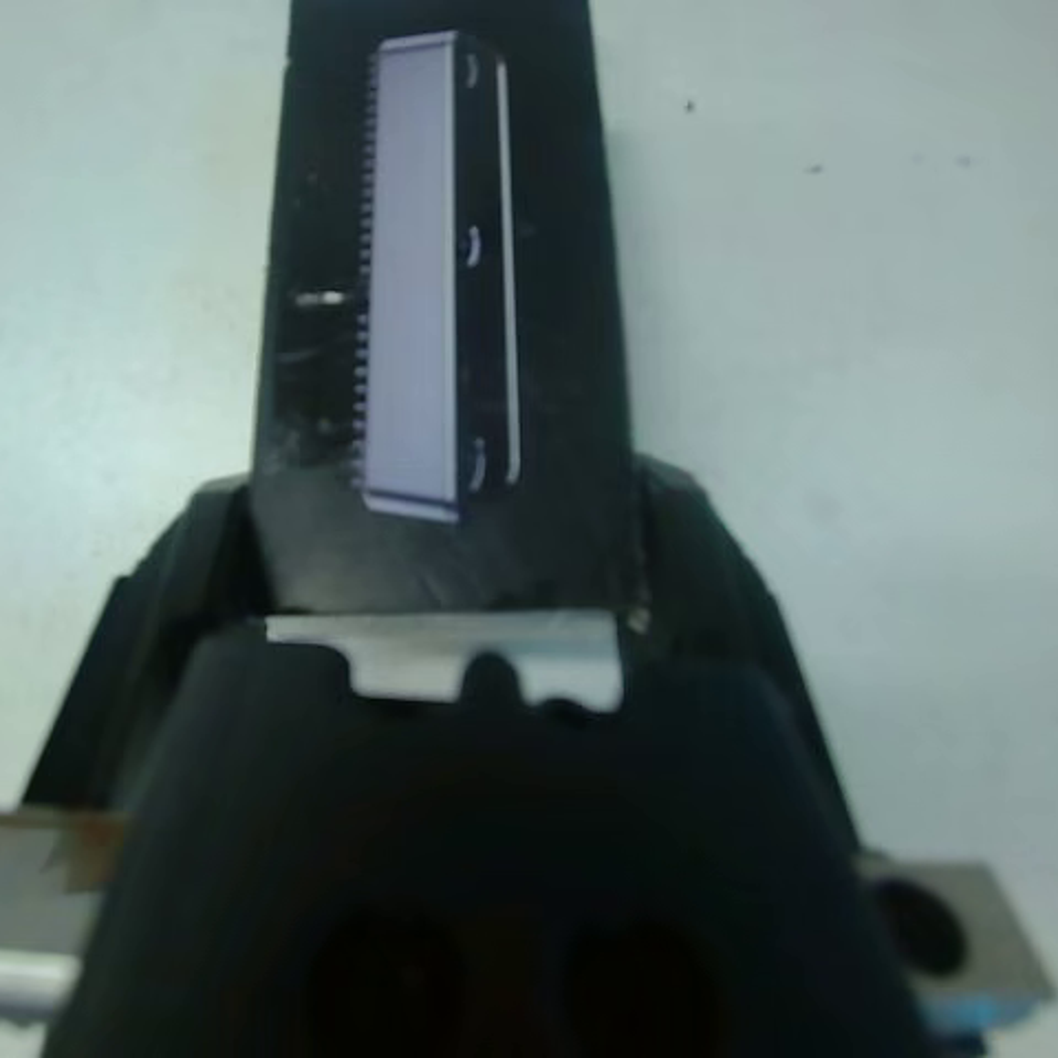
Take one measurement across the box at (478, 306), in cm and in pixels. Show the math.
Actual size ≈ 5.6 cm
Endpoints: (267, 306), (618, 306)
Apparent size = 618 - 267 = 351 px
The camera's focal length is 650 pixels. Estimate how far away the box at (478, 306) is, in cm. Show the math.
Depth = focal length * actual size / apparent size = 650 * 5.6 / 351 = 10.4 cm
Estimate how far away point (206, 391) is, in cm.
14.5
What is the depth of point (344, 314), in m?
0.103
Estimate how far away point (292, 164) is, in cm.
11.1
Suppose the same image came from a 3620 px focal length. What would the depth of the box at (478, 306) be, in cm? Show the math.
Depth = focal length * actual size / apparent size = 3620 * 5.6 / 351 = 57.8 cm
